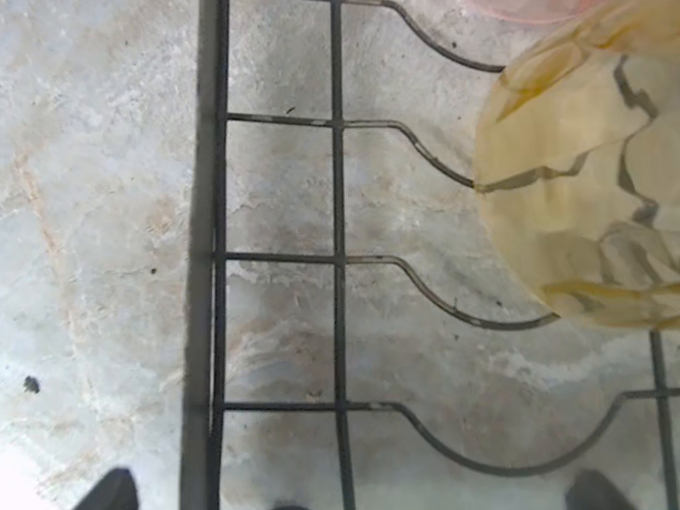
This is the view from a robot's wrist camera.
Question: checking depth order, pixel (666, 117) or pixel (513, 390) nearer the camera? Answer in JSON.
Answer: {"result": "pixel (666, 117)"}

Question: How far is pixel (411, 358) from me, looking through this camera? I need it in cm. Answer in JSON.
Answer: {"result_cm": 19.6}

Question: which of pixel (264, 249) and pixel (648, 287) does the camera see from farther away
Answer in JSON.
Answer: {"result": "pixel (264, 249)"}

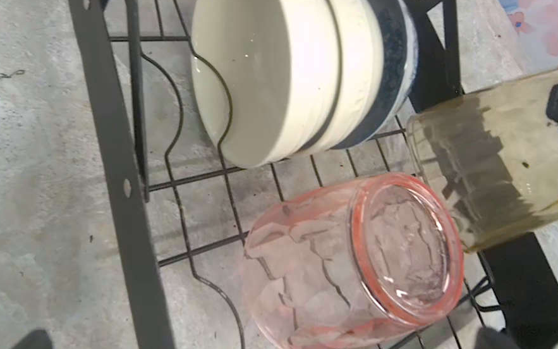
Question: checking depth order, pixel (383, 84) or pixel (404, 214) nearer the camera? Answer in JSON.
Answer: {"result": "pixel (404, 214)"}

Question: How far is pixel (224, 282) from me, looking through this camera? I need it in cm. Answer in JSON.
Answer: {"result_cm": 26.8}

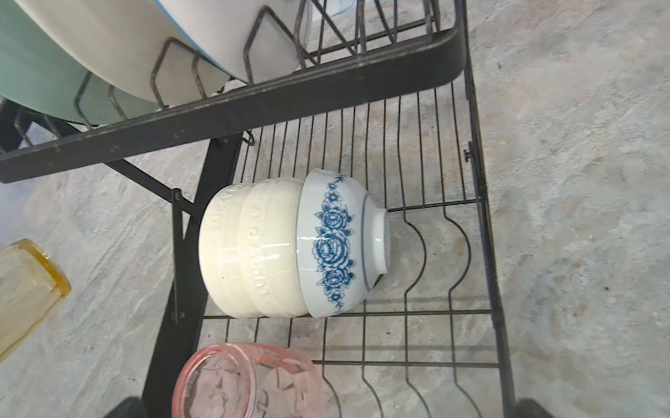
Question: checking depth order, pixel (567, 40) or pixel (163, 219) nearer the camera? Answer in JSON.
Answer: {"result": "pixel (567, 40)"}

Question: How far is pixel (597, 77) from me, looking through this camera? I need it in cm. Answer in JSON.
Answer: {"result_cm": 35.6}

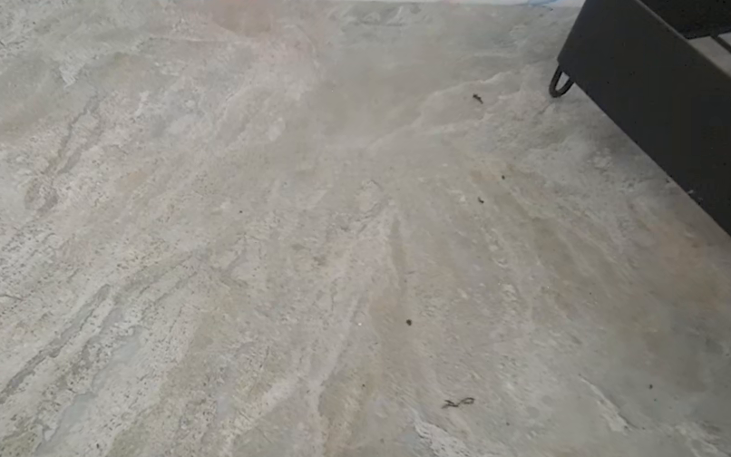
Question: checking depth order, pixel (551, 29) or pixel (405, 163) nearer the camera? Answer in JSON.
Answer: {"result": "pixel (405, 163)"}

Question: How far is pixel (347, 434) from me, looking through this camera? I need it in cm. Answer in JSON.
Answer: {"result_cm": 24.3}

